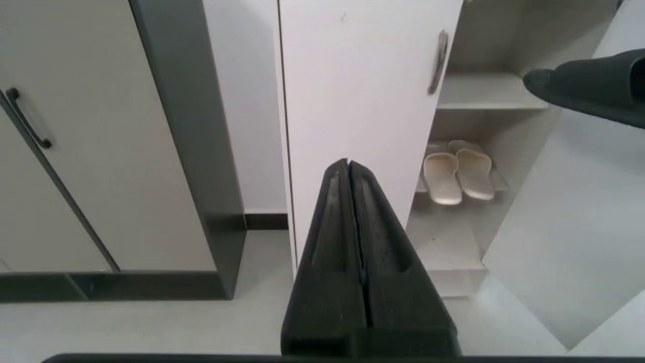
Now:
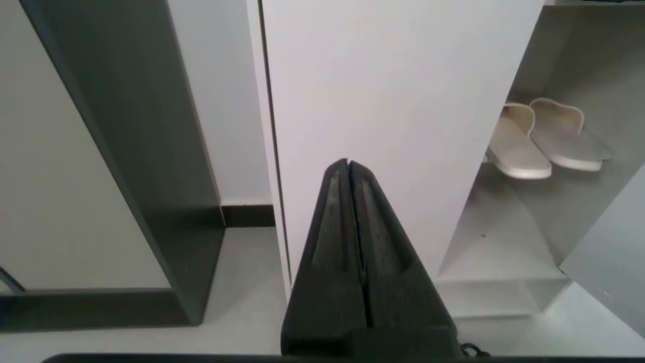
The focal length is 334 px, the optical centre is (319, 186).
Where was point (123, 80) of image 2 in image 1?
[198, 142]
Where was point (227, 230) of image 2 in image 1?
[248, 232]
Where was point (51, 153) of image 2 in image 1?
[159, 188]
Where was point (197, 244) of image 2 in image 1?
[230, 242]
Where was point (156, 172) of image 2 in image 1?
[211, 195]
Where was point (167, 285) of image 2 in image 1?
[214, 269]
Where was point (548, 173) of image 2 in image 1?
[459, 201]
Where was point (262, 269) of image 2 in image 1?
[275, 261]
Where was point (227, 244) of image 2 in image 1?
[248, 242]
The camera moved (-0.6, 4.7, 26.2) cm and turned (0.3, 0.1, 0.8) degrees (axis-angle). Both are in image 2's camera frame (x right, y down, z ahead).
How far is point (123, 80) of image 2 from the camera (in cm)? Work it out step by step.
In image 1: (198, 142)
Lens distortion: small
Without the rotation = (198, 142) rotated by (-0.3, -0.1, -0.8) degrees = (197, 145)
Parallax in x = 197 - 123 = 74 px
Pixels from centre = 197 - 319 = -122 px
Depth = (focal length * move right - pixels from centre * move ahead) / parallax = (334 * (-0.6) - (-122) * 26.2) / 74 = (-200.4 - (-3196.4)) / 74 = 2996 / 74 = 40.5 cm
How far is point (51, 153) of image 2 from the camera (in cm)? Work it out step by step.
In image 1: (159, 188)
Lens distortion: small
Without the rotation = (159, 188) rotated by (-0.3, -0.1, -0.8) degrees = (158, 192)
Parallax in x = 158 - 51 = 107 px
Pixels from centre = 158 - 319 = -161 px
Depth = (focal length * move right - pixels from centre * move ahead) / parallax = (334 * (-0.6) - (-161) * 26.2) / 107 = (-200.4 - (-4218.2)) / 107 = 4017.8 / 107 = 37.5 cm
